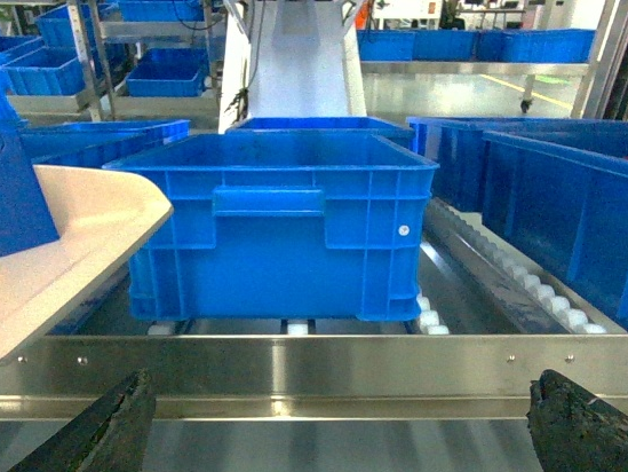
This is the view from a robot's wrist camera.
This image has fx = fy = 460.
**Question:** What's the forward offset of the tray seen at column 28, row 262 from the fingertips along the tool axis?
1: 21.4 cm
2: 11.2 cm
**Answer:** 1: 21.4 cm

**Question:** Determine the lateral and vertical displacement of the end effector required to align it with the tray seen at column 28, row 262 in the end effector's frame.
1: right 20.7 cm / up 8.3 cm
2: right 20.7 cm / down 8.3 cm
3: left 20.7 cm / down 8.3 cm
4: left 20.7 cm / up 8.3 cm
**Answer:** 3: left 20.7 cm / down 8.3 cm

